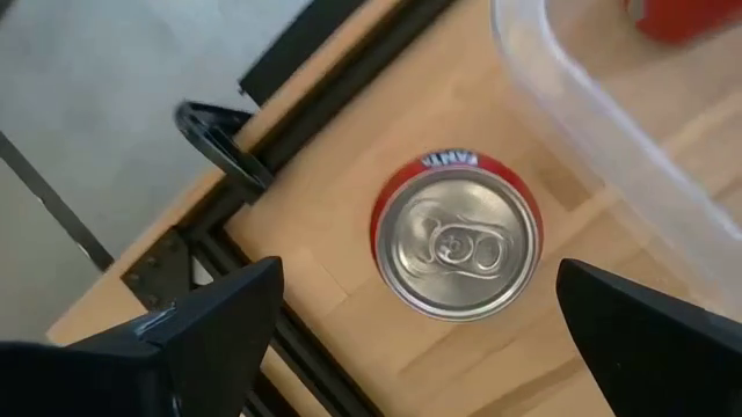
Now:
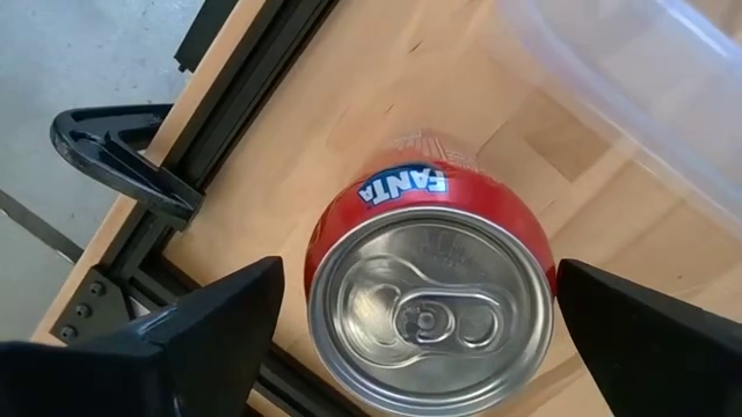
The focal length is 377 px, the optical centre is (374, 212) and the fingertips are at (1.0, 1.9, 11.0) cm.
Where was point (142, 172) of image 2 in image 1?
[232, 153]
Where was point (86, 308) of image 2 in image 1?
[155, 261]
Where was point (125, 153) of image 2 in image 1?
[223, 137]
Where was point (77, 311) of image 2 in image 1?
[148, 262]
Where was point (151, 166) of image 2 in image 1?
[240, 149]
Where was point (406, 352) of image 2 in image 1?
[438, 269]
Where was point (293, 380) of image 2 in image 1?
[311, 353]
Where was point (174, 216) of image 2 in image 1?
[249, 190]
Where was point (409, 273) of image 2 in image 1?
[446, 212]
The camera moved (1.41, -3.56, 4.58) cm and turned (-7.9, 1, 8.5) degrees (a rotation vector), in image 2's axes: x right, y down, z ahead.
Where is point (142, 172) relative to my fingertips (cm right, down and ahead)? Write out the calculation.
In image 1: (232, 153)
Lens distortion: small
Without the rotation = (232, 153) rotated by (7.9, -1, -8.5) degrees = (209, 121)
Shift in x = 209 - 142 = 67 px
Pixels from centre = 209 - 374 = -165 px
Depth = (focal length × move right - pixels from centre × move ahead) / shift = (377 × 1.41 - (-165) × 4.58) / 67 = (531.57 - (-755.7)) / 67 = 1287.27 / 67 = 19.2 cm
Right of the camera = (x - centre x) × depth / focal length = (142 - 374) × 19.2 / 377 = -11.8 cm
Down from the camera = (y - centre y) × depth / focal length = (172 - 212) × 19.2 / 377 = -2.0 cm
From the fingertips = (right, down, depth) - fingertips = (-11.8, -2.0, 19.2) - (1.0, 1.9, 11.0) = (-12.8, -3.9, 8.2) cm
Would the fingertips close on that exact spot? no
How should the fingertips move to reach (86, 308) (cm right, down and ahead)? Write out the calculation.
In image 1: (155, 261)
Lens distortion: small
Without the rotation = (155, 261) rotated by (7.9, -1, -8.5) degrees = (155, 241)
Shift in x = 155 - 86 = 69 px
Pixels from centre = 155 - 374 = -219 px
Depth = (focal length × move right - pixels from centre × move ahead) / shift = (377 × 1.41 - (-219) × 4.58) / 69 = (531.57 - (-1003.02)) / 69 = 1534.59 / 69 = 22.2 cm
Right of the camera ≈ -17.2 cm
Down from the camera ≈ 5.8 cm
From the fingertips = (right, down, depth) - fingertips = (-17.2, 5.8, 22.2) - (1.0, 1.9, 11.0) = (-18.2, 3.9, 11.2) cm
Would the fingertips close on that exact spot? no
